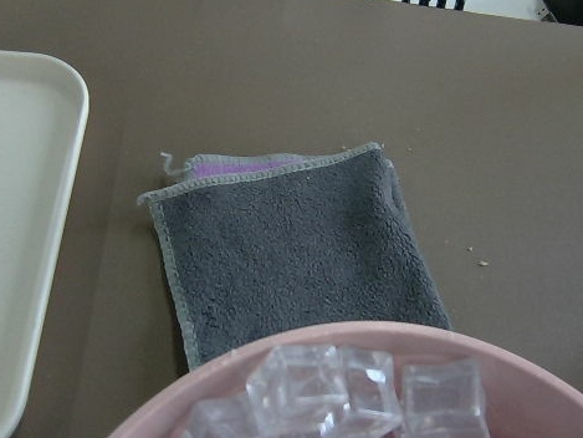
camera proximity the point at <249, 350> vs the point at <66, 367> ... point at <249, 350>
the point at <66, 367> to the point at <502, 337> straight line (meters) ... 0.207
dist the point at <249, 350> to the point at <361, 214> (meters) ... 0.141
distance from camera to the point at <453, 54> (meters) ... 0.376
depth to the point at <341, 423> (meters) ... 0.178
